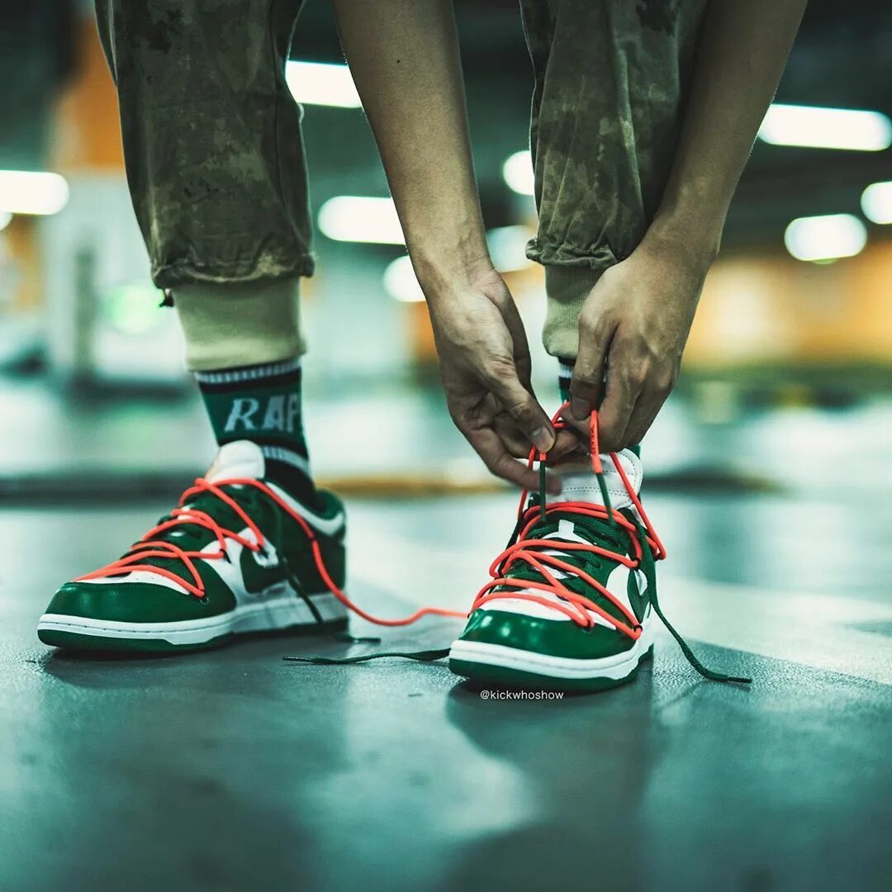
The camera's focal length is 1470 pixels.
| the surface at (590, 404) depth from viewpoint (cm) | 117.4 |
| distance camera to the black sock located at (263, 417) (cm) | 136.3 |
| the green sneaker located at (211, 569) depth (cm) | 126.5 |
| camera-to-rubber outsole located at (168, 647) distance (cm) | 121.8 |
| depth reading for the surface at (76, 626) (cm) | 118.8 |
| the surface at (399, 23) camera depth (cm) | 117.8 |
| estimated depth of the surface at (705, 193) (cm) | 117.3 |
